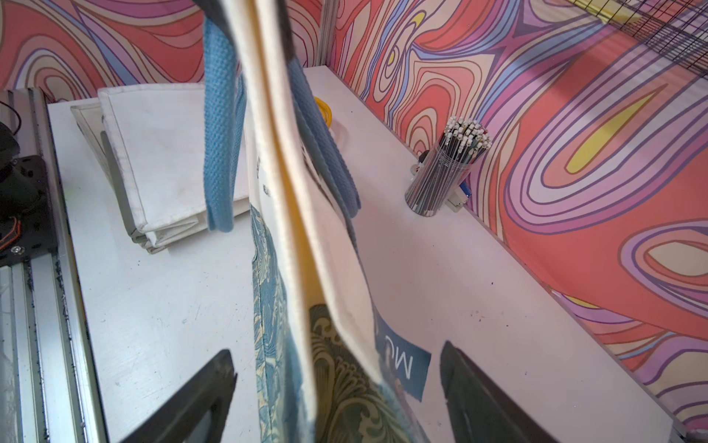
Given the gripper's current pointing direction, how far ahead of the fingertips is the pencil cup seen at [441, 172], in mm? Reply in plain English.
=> Counting only the direction the gripper points, the pencil cup seen at [441, 172] is ahead of the jaw tips by 400 mm.
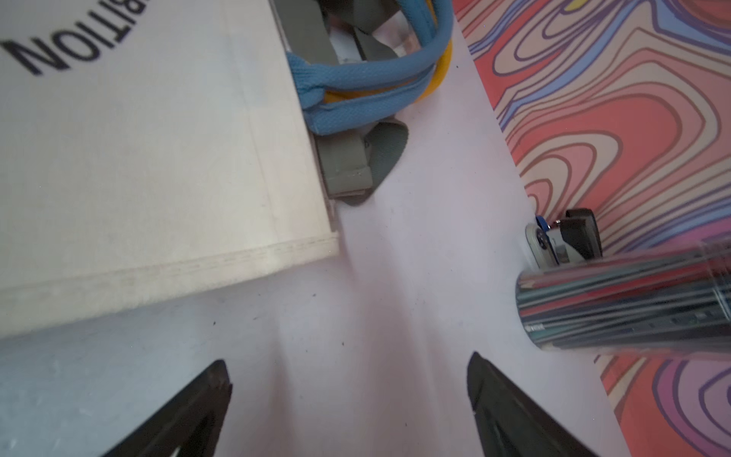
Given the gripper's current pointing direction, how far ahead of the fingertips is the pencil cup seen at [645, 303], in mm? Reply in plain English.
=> Counting only the direction the gripper points, the pencil cup seen at [645, 303] is ahead of the jaw tips by 97 mm.
